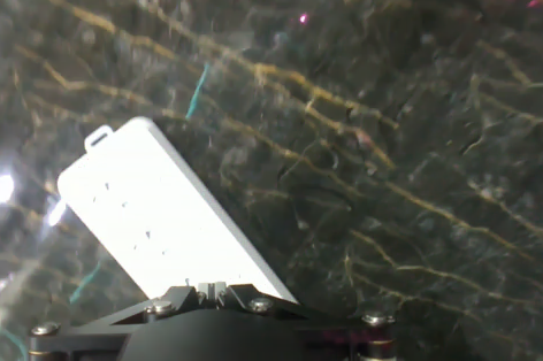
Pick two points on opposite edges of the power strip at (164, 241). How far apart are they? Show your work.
Physical size ≈ 7.6 cm
Edges: (126, 272), (215, 201)
Size in pixels = √((215 - 126)² + (272 - 201)²) = 114 px
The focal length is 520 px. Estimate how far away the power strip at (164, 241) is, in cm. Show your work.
Distance = focal length × physical size / size in pixels = 520 × 7.6 / 114 = 34.7 cm
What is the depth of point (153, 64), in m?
0.343
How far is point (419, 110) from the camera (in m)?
0.337
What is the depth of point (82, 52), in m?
0.345
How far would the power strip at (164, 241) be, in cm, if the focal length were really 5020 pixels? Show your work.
Distance = focal length × physical size / size in pixels = 5020 × 7.6 / 114 = 334.7 cm
